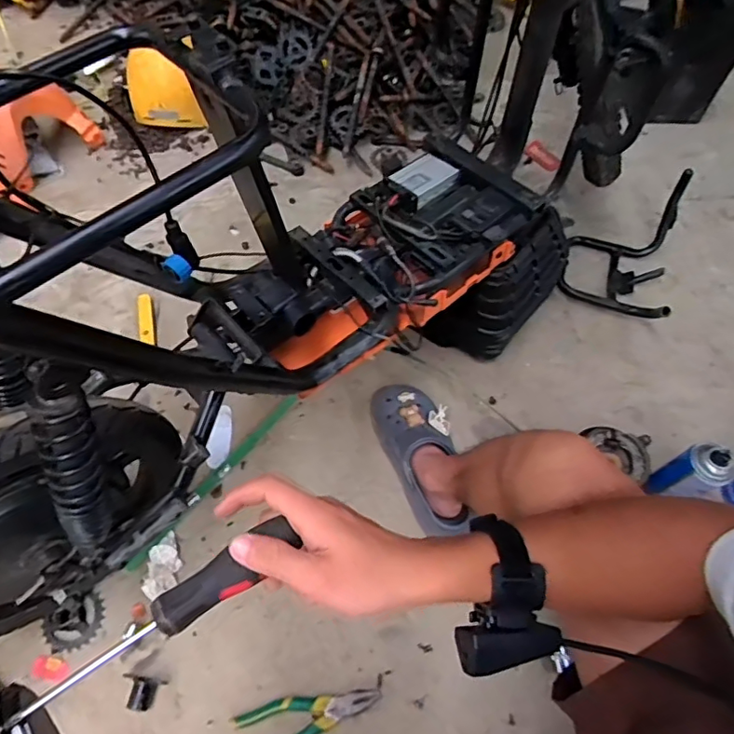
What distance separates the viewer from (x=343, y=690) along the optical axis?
0.768m

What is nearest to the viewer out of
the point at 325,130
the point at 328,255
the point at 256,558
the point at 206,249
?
the point at 256,558

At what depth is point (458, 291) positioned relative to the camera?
82.6 cm

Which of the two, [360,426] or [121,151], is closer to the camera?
[360,426]

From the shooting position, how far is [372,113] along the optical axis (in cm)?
129.2

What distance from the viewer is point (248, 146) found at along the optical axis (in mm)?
396

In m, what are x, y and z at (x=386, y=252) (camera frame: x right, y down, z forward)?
(0.028, -0.166, 0.789)

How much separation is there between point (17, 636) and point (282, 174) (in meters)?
1.032

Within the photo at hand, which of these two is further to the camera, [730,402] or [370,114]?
[370,114]

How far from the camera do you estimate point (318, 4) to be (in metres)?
1.324

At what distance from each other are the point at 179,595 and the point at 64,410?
172mm

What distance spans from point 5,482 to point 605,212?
1.334 meters

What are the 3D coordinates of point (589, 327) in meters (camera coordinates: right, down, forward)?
(0.445, -0.079, 1.085)

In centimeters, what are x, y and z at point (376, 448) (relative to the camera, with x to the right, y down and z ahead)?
(1.7, 14.3, 94.9)

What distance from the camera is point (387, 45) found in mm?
1345

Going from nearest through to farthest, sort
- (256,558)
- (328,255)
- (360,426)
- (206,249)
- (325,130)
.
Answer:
(256,558)
(328,255)
(360,426)
(206,249)
(325,130)

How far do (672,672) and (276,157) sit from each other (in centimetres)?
121.2

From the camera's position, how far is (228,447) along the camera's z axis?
0.938 m

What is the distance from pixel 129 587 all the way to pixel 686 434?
3.222 ft

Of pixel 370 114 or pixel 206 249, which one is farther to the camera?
pixel 370 114

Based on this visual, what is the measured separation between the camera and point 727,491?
0.870 metres

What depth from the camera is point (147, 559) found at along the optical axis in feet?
2.702

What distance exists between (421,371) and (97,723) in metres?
0.721
